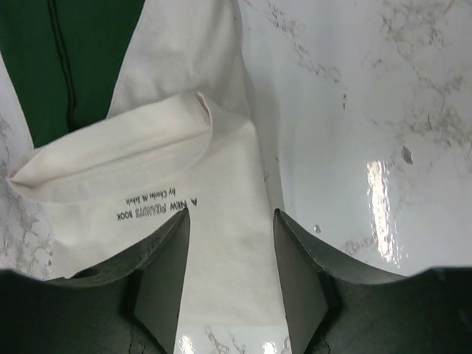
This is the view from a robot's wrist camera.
Operator: Robot, is the green fabric at (63, 47) under 120 mm from your finger tips?
Robot: no
